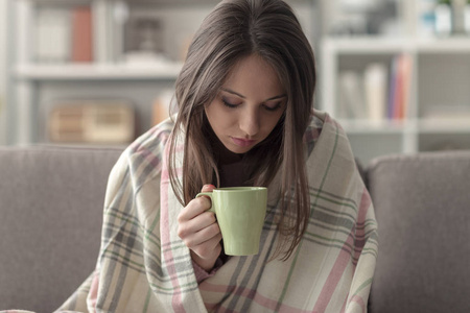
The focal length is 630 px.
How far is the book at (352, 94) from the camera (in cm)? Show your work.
Endpoints: (350, 70), (353, 118)
True span ≈ 24.4 cm
Apparent span = √((353 - 350)² + (118 - 70)²) = 48 px
Depth = focal length · true span / apparent span = 630 · 24.4 / 48 = 320.2 cm
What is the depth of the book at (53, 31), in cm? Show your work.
Endpoints: (53, 8), (53, 61)
True span ≈ 28.1 cm
Apparent span = 61 - 8 = 53 px
Depth = focal length · true span / apparent span = 630 · 28.1 / 53 = 334.0 cm
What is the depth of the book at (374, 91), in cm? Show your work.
Endpoints: (376, 62), (376, 120)
True span ≈ 29.0 cm
Apparent span = 120 - 62 = 58 px
Depth = focal length · true span / apparent span = 630 · 29.0 / 58 = 315.0 cm
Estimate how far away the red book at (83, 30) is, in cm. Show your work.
Endpoints: (82, 7), (82, 61)
True span ≈ 28.5 cm
Apparent span = 61 - 7 = 54 px
Depth = focal length · true span / apparent span = 630 · 28.5 / 54 = 332.5 cm
